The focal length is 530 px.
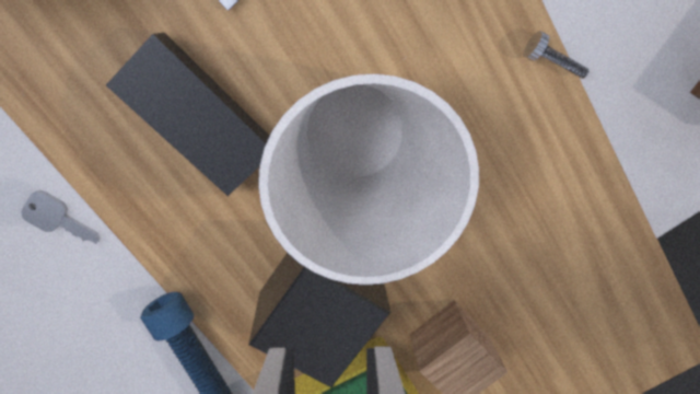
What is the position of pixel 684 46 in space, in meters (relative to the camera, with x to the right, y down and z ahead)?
(0.173, -0.078, 0.273)

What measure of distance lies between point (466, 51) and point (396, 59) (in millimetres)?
36

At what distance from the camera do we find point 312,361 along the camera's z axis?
0.260 m

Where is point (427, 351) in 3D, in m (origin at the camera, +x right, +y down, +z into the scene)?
(0.043, 0.087, 0.297)

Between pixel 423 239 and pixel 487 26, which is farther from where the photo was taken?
pixel 487 26

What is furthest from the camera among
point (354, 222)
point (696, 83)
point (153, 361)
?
point (153, 361)

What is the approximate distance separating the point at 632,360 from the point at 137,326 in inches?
12.11

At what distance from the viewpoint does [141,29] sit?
25.6 centimetres

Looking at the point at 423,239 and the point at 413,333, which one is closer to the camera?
the point at 423,239

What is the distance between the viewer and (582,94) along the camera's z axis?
0.912ft

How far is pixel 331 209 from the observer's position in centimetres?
24.4

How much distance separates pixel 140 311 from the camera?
1.010 feet

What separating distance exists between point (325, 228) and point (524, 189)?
128mm

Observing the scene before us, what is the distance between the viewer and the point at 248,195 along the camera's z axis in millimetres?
287

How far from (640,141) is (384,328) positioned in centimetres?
17.9

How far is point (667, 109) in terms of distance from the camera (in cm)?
28.4

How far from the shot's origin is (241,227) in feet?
0.960

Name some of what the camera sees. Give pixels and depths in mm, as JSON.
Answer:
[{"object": "key", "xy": [55, 217], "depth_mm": 282}, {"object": "cup", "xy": [369, 178], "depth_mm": 278}, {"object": "block", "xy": [316, 319], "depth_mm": 252}, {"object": "bolt", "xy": [183, 340], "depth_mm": 294}]
